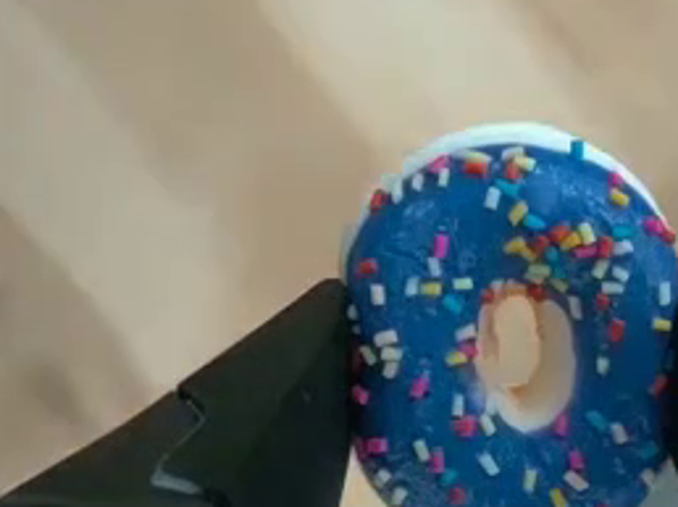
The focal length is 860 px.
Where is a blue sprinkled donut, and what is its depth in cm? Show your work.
Pixel: (511, 253)
Endpoints: (358, 342), (668, 342)
Size in the image = 668 − 358 = 310 px
True size ≈ 3.5 cm
Distance = focal length × true size ÷ size in the image = 860 × 3.5 ÷ 310 = 9.7 cm
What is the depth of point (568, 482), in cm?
9.4
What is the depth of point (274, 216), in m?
0.199
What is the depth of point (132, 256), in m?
0.198
